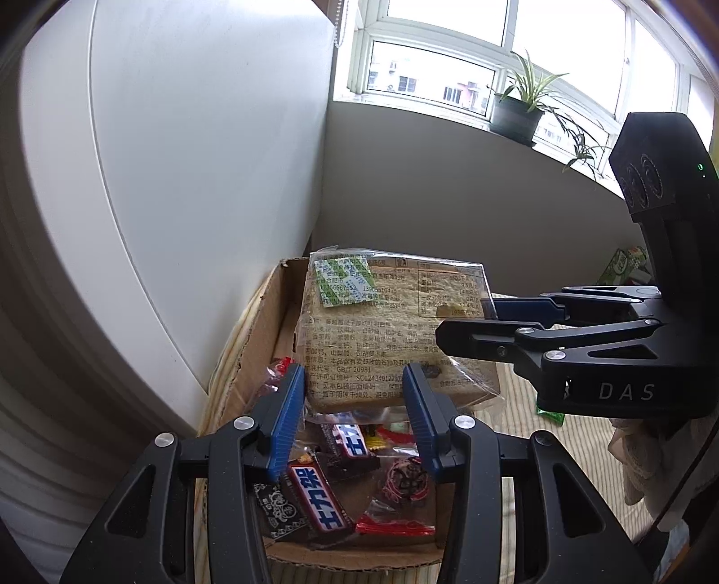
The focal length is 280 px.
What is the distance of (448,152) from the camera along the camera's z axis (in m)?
0.60

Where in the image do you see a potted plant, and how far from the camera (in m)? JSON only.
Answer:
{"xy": [517, 117], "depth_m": 0.506}

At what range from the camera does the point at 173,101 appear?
10.2cm

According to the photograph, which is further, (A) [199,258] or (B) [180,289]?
(A) [199,258]

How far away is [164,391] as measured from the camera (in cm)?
13.6

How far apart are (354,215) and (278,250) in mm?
392

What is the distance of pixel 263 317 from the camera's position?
22.5 centimetres

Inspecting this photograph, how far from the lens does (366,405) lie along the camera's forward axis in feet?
0.38

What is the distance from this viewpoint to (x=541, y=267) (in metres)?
0.80

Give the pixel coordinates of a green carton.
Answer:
[623,265]

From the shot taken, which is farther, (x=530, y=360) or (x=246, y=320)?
(x=246, y=320)

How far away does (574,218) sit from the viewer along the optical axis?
25.67 inches

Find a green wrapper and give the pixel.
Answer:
(550, 415)

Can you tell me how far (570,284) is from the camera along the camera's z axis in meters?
0.83

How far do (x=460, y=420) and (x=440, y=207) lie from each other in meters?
0.72

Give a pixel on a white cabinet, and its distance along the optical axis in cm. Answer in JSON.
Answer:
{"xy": [180, 180], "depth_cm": 13.7}

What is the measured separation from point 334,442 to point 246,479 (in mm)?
132

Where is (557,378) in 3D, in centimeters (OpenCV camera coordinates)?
(5.8, 2.3, 6.1)

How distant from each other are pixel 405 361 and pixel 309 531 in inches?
5.41

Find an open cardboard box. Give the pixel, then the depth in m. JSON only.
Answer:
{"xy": [252, 360], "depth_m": 0.203}

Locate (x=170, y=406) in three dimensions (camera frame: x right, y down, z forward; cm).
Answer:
(-12.0, 7.0, 14.0)
